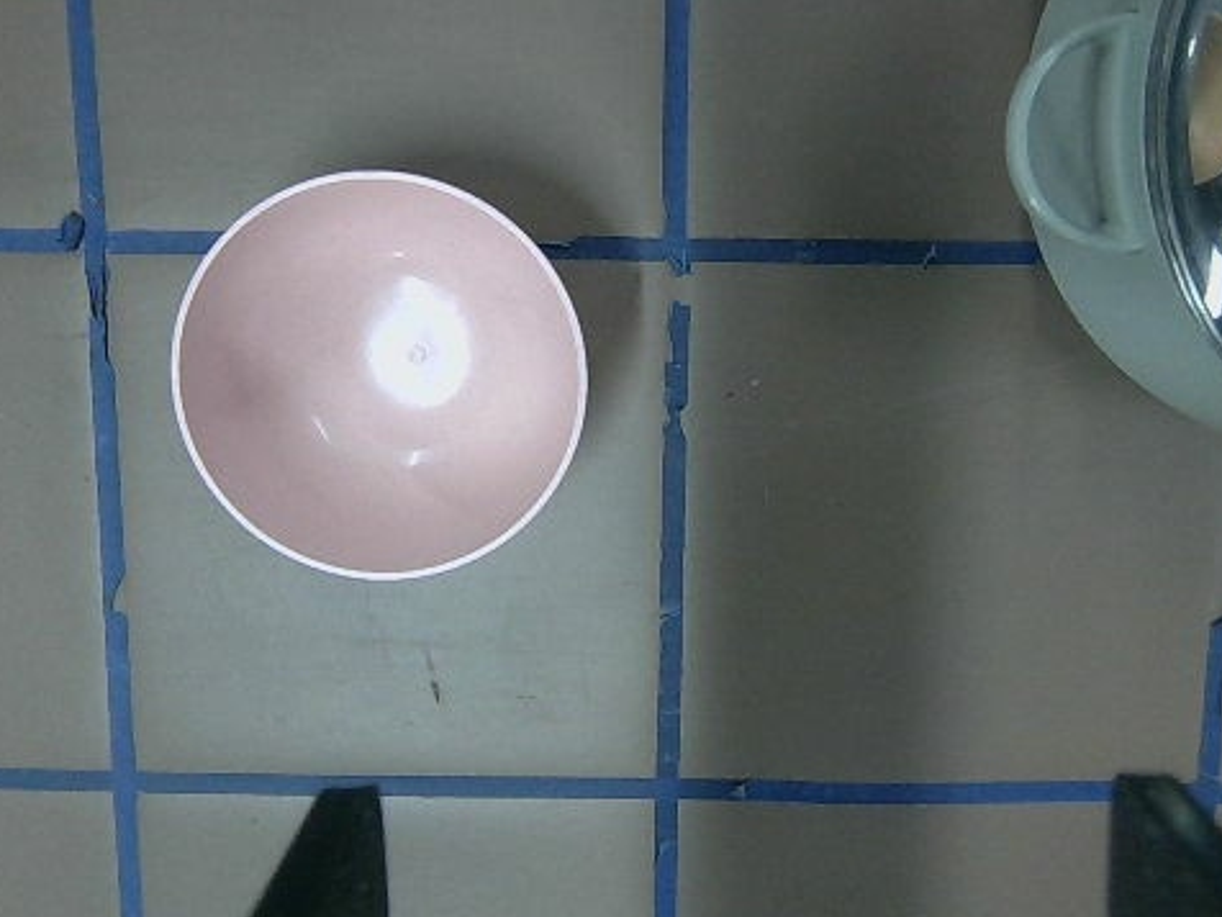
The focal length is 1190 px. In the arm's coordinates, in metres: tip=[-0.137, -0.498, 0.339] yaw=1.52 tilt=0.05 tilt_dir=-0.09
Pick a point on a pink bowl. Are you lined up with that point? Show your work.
Pink bowl: pixel (378, 368)
Spot straight below the gripper: (677, 401)
Error right in the picture ≈ -0.123 m
Error up in the picture ≈ 0.016 m
Picture right, in the arm's axes = (cos(yaw), sin(yaw)) = (cos(1.52), sin(1.52)) = (0.051, 0.999)
Picture up, in the arm's axes = (-sin(yaw), cos(yaw)) = (-0.999, 0.051)
Move = error right × picture right + error up × picture up = -0.123 × (0.051, 0.999) + 0.016 × (-0.999, 0.051) = (-0.022, -0.122) m
Target = tip + move = (-0.137, -0.498) + (-0.022, -0.122) = (-0.159, -0.620) m
Distance to move = √((-0.022)² + (-0.122)²) = 0.124 m
Lined up (within 0.02 m)? 0.124 ≥ 0.02, so no
